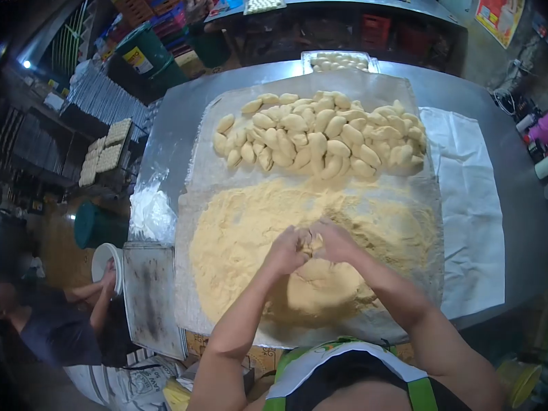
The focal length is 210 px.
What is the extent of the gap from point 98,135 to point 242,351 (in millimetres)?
2043

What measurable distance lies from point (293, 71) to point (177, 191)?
718 millimetres

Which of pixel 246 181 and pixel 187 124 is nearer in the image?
pixel 246 181

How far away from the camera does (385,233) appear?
57.5 cm

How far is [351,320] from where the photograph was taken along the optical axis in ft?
1.71

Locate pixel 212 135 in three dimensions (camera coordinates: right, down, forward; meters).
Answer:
(-0.246, -0.277, 0.775)

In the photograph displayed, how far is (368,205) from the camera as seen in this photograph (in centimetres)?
60.7

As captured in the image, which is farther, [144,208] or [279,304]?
[144,208]

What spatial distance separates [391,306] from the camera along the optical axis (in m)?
0.35

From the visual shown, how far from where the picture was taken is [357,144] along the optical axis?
62.2 cm

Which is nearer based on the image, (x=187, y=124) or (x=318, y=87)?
(x=318, y=87)

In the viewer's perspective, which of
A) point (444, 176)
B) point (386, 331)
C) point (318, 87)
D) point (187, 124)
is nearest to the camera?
point (386, 331)

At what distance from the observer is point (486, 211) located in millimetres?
466

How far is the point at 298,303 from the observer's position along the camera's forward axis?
54.5 cm

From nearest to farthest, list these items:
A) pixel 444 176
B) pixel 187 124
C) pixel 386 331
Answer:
pixel 386 331
pixel 444 176
pixel 187 124

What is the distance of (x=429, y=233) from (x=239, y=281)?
62.8 centimetres

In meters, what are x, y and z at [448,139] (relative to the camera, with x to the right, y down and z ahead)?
(0.683, -0.268, 0.586)

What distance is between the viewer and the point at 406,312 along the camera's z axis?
324 millimetres

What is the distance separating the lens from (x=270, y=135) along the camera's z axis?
0.66m

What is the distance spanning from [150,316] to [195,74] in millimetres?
2635

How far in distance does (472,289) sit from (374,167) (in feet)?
1.93

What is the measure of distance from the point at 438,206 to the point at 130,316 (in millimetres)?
1283

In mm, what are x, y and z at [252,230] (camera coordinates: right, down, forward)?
(-68, 78, 649)
